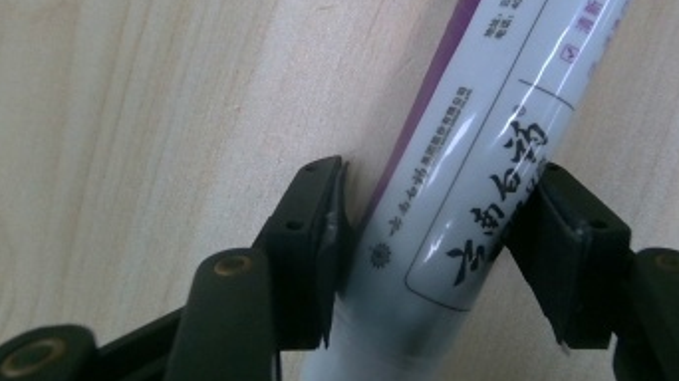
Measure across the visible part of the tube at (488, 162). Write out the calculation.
True size ≈ 2.7 cm
Edge pixels: (407, 122), (535, 186)
Apparent size = √((535 − 407)² + (186 − 122)²) = 143 px
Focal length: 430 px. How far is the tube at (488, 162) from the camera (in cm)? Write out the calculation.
Depth = focal length × true size ÷ apparent size = 430 × 2.7 ÷ 143 = 8.1 cm
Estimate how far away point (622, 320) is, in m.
0.068
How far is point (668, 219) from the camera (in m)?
0.112
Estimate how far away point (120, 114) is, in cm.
11.3
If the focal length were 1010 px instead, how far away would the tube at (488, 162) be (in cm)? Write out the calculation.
Depth = focal length × true size ÷ apparent size = 1010 × 2.7 ÷ 143 = 19.1 cm
